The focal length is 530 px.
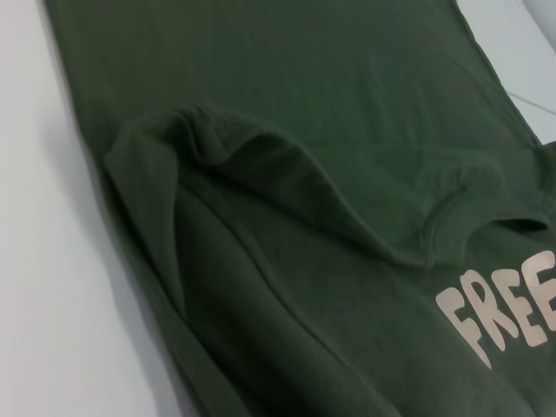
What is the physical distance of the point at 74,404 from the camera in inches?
6.37

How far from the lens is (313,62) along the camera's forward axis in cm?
36.1

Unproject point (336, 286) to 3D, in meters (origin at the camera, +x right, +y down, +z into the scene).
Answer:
(0.032, 0.037, 0.261)

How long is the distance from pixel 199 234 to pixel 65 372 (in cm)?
7.7

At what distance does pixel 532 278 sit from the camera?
393 millimetres

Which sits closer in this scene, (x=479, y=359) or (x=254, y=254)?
(x=254, y=254)

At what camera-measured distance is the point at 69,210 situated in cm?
19.4

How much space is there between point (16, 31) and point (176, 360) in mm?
150

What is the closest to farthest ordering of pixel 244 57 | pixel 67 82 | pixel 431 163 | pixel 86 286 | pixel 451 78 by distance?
1. pixel 86 286
2. pixel 67 82
3. pixel 244 57
4. pixel 431 163
5. pixel 451 78

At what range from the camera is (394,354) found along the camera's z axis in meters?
0.26

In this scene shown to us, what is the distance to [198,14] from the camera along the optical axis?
306mm

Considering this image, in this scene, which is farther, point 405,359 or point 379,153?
point 379,153

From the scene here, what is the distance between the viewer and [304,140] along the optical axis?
307 millimetres

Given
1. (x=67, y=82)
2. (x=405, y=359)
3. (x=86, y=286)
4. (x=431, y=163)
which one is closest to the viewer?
(x=86, y=286)

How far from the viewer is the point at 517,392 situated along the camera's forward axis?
0.31 meters

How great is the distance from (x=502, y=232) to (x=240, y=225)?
252mm

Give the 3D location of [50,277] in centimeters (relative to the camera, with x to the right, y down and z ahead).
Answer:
(-7.3, 2.2, 17.7)

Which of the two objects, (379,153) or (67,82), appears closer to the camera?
(67,82)

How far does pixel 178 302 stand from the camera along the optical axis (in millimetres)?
206

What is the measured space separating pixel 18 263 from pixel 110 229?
36 mm

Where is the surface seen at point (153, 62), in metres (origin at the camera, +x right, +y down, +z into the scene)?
(-0.058, -0.074, 0.261)

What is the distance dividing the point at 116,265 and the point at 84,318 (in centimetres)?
2.4

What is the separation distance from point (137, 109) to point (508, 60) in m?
0.59
